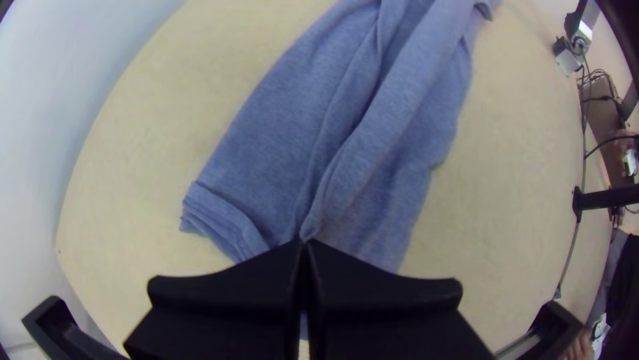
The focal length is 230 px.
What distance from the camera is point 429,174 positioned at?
190 millimetres

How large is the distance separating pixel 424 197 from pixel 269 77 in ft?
0.617

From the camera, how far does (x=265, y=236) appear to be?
18.7 centimetres

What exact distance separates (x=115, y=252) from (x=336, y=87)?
1.066 ft

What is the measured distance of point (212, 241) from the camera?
0.623 feet

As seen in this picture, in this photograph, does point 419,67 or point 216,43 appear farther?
point 216,43

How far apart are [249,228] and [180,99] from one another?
0.173 meters

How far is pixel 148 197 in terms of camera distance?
0.215m

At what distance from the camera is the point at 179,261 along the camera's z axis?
0.203 m

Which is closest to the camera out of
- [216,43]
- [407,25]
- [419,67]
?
[419,67]

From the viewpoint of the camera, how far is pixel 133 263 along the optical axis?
20.8 centimetres

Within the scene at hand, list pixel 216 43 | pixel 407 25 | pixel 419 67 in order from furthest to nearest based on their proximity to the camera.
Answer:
pixel 216 43 → pixel 407 25 → pixel 419 67

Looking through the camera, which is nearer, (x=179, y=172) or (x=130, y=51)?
(x=179, y=172)

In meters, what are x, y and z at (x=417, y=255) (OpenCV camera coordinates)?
(0.105, 0.065, 0.186)

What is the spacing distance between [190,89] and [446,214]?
304 millimetres

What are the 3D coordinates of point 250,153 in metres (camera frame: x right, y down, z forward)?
(-0.048, -0.029, 0.204)

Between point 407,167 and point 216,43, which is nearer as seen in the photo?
point 407,167

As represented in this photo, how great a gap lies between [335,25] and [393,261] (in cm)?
24.9

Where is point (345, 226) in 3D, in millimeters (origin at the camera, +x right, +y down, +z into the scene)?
(34, 34, 184)

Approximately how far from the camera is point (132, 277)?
0.674ft

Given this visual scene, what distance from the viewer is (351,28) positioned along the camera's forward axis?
210mm

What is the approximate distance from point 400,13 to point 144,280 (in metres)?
0.440

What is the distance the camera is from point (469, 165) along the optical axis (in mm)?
192
